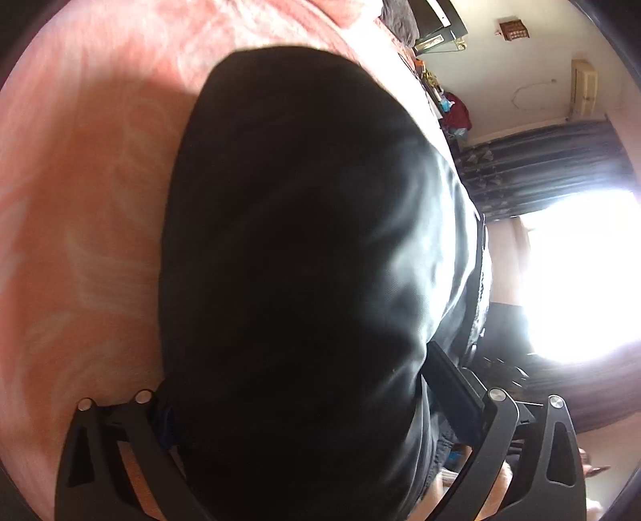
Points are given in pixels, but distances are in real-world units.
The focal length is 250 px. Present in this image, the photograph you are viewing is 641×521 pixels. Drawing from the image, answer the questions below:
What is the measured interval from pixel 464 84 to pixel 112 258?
2.57 m

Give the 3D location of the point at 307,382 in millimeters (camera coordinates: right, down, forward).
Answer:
(-4, 30, 64)

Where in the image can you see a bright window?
(581, 277)

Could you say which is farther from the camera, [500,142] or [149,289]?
[500,142]

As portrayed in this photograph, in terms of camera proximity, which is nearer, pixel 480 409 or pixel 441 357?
pixel 480 409

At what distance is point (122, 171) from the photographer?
0.07 meters

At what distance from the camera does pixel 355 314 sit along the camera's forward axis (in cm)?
6.7

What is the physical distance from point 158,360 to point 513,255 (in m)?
2.70

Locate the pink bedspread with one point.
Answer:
(80, 192)

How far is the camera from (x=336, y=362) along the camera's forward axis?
0.215 ft

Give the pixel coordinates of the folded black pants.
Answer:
(305, 257)

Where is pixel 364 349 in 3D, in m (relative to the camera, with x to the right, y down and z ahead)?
(0.013, 0.022, 0.068)

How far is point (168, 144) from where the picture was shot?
8.4cm

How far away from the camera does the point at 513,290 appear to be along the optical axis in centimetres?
187.6

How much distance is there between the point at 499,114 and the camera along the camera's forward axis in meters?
1.69

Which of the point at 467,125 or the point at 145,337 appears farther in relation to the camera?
the point at 467,125

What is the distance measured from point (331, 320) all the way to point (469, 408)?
6.1cm

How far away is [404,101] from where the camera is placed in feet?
1.50

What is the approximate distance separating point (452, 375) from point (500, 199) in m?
2.76

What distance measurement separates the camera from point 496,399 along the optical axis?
0.200ft
